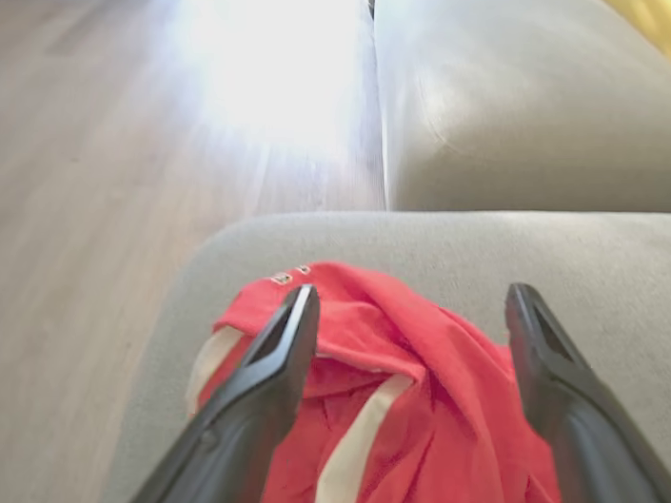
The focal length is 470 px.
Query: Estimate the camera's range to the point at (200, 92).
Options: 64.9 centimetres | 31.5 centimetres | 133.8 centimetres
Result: 133.8 centimetres
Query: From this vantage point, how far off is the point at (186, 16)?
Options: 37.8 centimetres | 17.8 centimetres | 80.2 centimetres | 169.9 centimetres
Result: 169.9 centimetres
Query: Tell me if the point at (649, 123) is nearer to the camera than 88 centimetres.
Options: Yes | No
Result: Yes
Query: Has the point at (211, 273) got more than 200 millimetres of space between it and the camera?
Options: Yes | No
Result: Yes
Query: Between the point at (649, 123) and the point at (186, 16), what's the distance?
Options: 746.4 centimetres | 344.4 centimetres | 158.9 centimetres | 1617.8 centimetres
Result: 158.9 centimetres
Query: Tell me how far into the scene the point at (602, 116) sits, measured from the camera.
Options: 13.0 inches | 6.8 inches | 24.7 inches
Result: 24.7 inches
